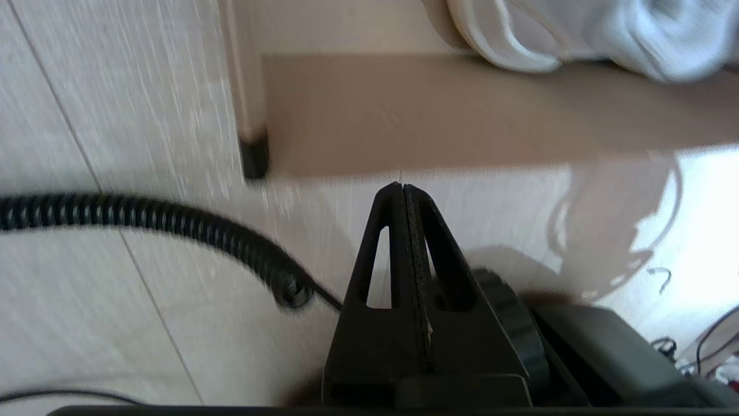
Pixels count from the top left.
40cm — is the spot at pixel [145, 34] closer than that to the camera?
yes
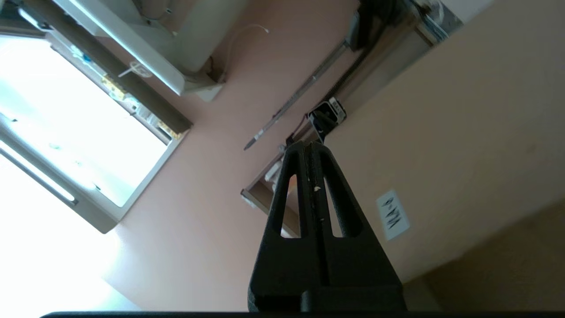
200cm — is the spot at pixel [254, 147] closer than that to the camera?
yes
